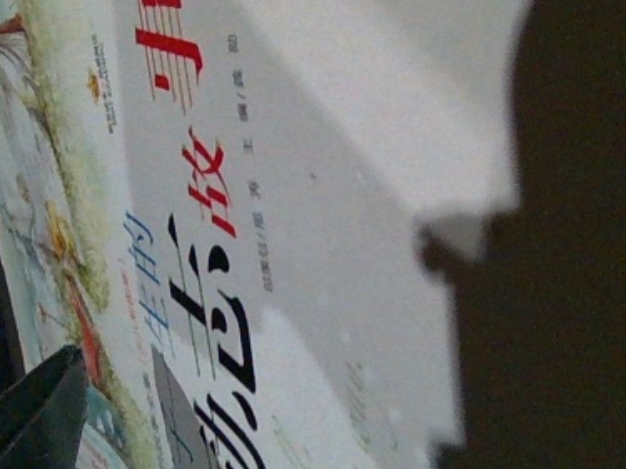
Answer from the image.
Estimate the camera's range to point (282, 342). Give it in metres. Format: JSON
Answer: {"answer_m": 0.082}
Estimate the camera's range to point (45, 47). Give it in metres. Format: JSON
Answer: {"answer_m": 0.128}
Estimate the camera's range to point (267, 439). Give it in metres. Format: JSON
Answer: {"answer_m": 0.093}
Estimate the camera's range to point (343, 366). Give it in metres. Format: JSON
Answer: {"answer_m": 0.074}
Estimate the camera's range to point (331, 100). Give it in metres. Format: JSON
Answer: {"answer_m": 0.064}
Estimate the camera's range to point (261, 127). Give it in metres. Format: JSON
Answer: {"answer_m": 0.074}
